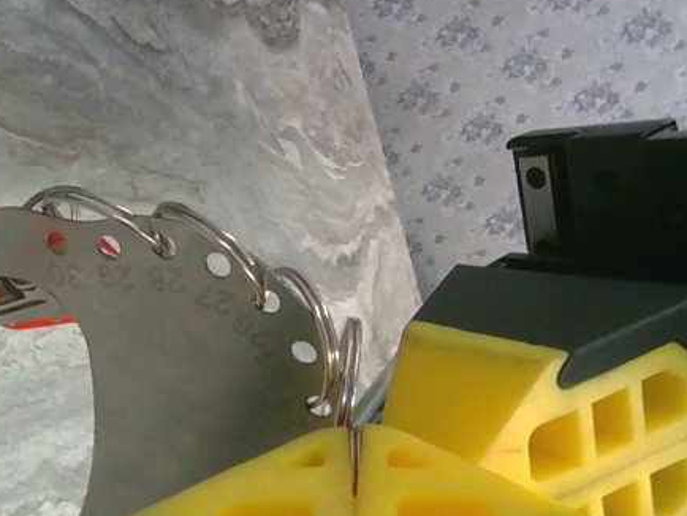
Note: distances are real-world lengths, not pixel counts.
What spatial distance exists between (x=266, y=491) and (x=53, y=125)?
235 millimetres

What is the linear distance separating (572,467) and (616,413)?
13 millimetres

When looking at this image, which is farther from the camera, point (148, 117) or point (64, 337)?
point (148, 117)

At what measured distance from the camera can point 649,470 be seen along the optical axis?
0.371 ft

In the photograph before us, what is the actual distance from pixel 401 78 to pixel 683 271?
0.65 metres

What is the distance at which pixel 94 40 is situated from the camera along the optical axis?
0.29 meters

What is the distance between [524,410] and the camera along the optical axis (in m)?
0.10

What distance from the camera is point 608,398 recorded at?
0.11 metres

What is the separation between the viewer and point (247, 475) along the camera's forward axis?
0.251 feet

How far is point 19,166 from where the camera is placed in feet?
0.79

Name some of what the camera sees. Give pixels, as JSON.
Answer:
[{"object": "keyring", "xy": [176, 388]}]

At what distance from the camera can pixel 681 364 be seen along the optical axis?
0.11 m

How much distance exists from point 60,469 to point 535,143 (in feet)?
0.67

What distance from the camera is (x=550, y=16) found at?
671 millimetres

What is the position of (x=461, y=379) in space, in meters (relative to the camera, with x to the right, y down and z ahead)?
(0.020, 0.021, 0.108)

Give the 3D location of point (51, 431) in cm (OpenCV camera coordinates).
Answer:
(-11.0, 6.5, 23.4)

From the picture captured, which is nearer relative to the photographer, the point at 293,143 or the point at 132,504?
the point at 132,504

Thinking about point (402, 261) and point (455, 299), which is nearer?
point (455, 299)
